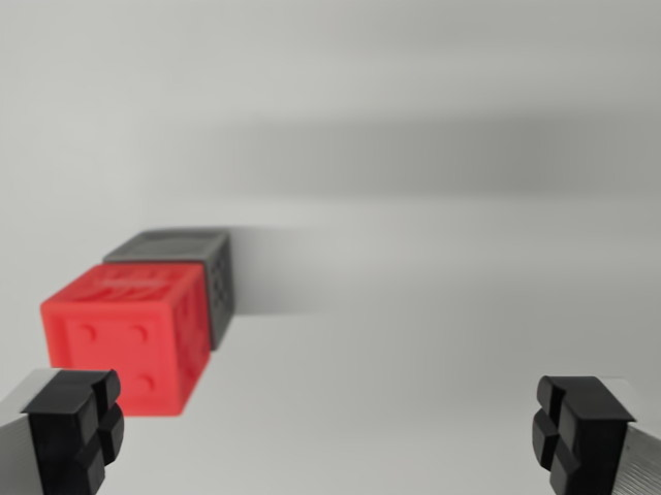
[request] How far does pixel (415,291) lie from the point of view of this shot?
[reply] In camera coordinates, pixel (415,291) has a depth of 32 centimetres.
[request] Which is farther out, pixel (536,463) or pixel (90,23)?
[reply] Of pixel (536,463) and pixel (90,23), the camera is farther from pixel (536,463).
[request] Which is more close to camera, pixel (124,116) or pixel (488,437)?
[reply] Of pixel (124,116) and pixel (488,437), the lower depth value goes to pixel (124,116).
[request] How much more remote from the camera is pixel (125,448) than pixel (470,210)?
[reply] Seen from the camera, pixel (125,448) lies further off than pixel (470,210) by about 5 centimetres.
